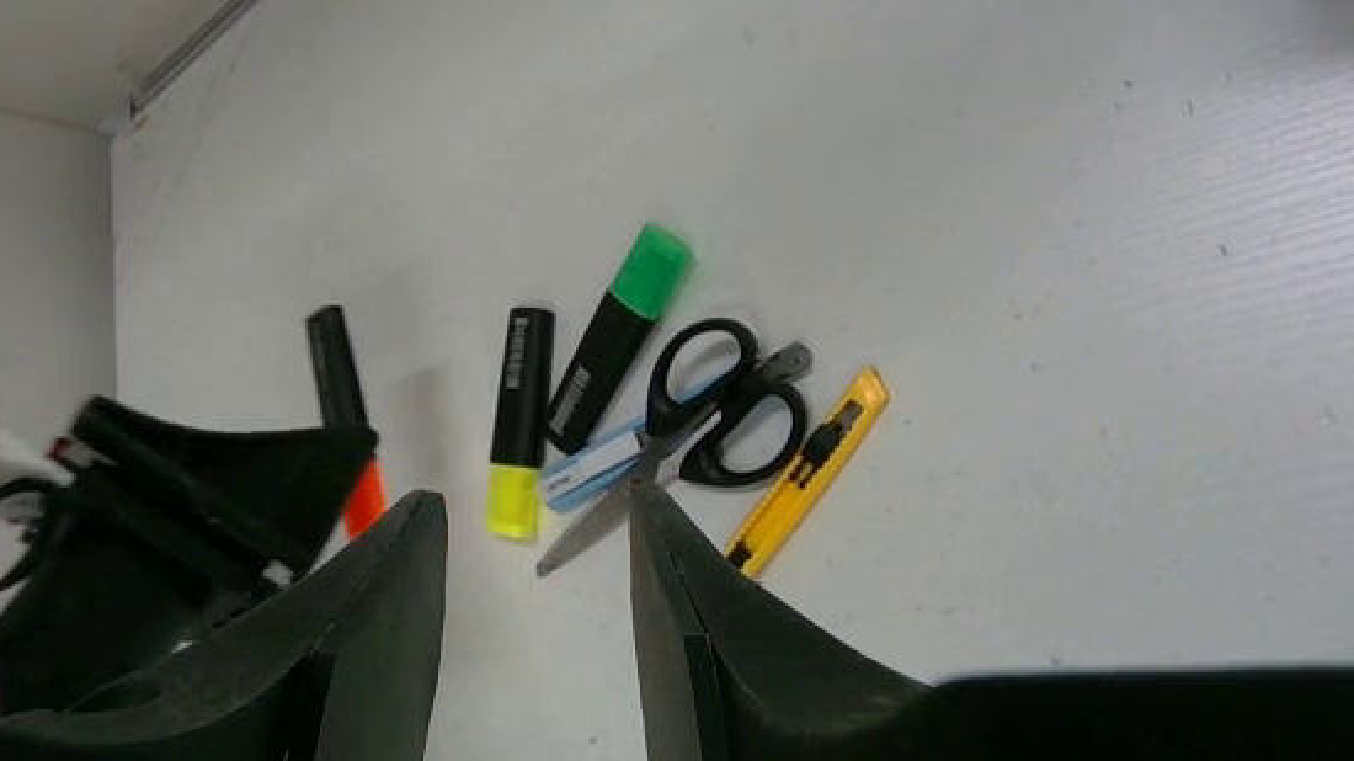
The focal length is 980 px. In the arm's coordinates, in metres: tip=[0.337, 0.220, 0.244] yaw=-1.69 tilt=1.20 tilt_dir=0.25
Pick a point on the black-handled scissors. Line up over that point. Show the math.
Black-handled scissors: at (727, 412)
Where the gripper would land: (1034, 529)
Error right in the picture ≈ -0.100 m
Error up in the picture ≈ 0.047 m
Picture right, in the arm's axes = (cos(yaw), sin(yaw)) = (cos(-1.69), sin(-1.69)) = (-0.119, -0.993)
Picture up, in the arm's axes = (-sin(yaw), cos(yaw)) = (0.993, -0.119)
Move = error right · picture right + error up · picture up = -0.100 · (-0.119, -0.993) + 0.047 · (0.993, -0.119) = (0.059, 0.094) m
New position = tip + move = (0.337, 0.220) + (0.059, 0.094) = (0.396, 0.314) m
Distance to move = √(0.059² + 0.094²) = 0.111 m
Lined up before moving (within 0.02 m)? 0.111 ≥ 0.02, so no
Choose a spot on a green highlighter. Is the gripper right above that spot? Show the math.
Green highlighter: at (616, 333)
Where the gripper would land: (1034, 529)
Error right in the picture ≈ -0.151 m
Error up in the picture ≈ 0.086 m
Picture right, in the arm's axes = (cos(yaw), sin(yaw)) = (cos(-1.69), sin(-1.69)) = (-0.119, -0.993)
Picture up, in the arm's axes = (-sin(yaw), cos(yaw)) = (0.993, -0.119)
Move = error right · picture right + error up · picture up = -0.151 · (-0.119, -0.993) + 0.086 · (0.993, -0.119) = (0.103, 0.140) m
New position = tip + move = (0.337, 0.220) + (0.103, 0.140) = (0.440, 0.360) m
Distance to move = √(0.103² + 0.140²) = 0.174 m
Lined up (within 0.02 m)? 0.174 ≥ 0.02, so no
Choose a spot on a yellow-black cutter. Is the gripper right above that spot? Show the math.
Yellow-black cutter: at (813, 471)
Where the gripper would land: (1034, 529)
Error right in the picture ≈ -0.071 m
Error up in the picture ≈ 0.024 m
Picture right, in the arm's axes = (cos(yaw), sin(yaw)) = (cos(-1.69), sin(-1.69)) = (-0.119, -0.993)
Picture up, in the arm's axes = (-sin(yaw), cos(yaw)) = (0.993, -0.119)
Move = error right · picture right + error up · picture up = -0.071 · (-0.119, -0.993) + 0.024 · (0.993, -0.119) = (0.032, 0.068) m
New position = tip + move = (0.337, 0.220) + (0.032, 0.068) = (0.369, 0.288) m
Distance to move = √(0.032² + 0.068²) = 0.075 m
Lined up (within 0.02 m)? 0.075 ≥ 0.02, so no
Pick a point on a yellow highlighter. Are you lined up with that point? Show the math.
Yellow highlighter: at (513, 424)
Where the gripper would land: (1034, 529)
Error right in the picture ≈ -0.214 m
Error up in the picture ≈ 0.054 m
Picture right, in the arm's axes = (cos(yaw), sin(yaw)) = (cos(-1.69), sin(-1.69)) = (-0.119, -0.993)
Picture up, in the arm's axes = (-sin(yaw), cos(yaw)) = (0.993, -0.119)
Move = error right · picture right + error up · picture up = -0.214 · (-0.119, -0.993) + 0.054 · (0.993, -0.119) = (0.079, 0.206) m
New position = tip + move = (0.337, 0.220) + (0.079, 0.206) = (0.416, 0.426) m
Distance to move = √(0.079² + 0.206²) = 0.221 m
Lined up (within 0.02 m)? 0.221 ≥ 0.02, so no
